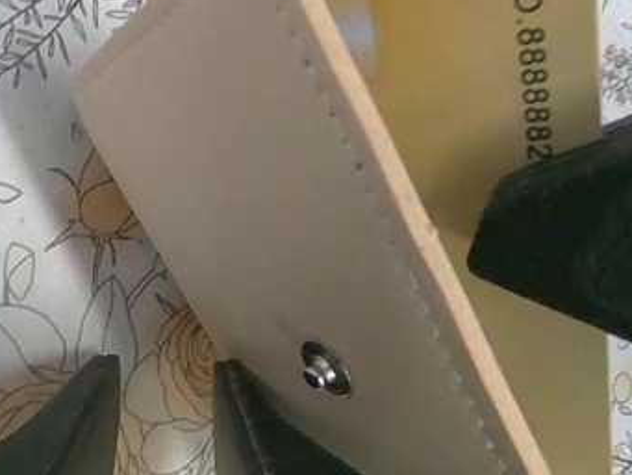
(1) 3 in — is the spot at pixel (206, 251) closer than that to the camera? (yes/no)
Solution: No
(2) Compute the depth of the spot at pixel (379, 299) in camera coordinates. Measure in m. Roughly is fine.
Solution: Approximately 0.10 m.
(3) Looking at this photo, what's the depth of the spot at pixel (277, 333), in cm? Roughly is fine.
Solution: Depth: 12 cm.
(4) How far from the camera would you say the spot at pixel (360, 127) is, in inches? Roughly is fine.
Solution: 3 in, roughly.
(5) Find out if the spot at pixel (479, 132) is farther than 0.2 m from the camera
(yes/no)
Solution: No
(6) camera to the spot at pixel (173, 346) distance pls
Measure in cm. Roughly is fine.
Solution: Around 16 cm.
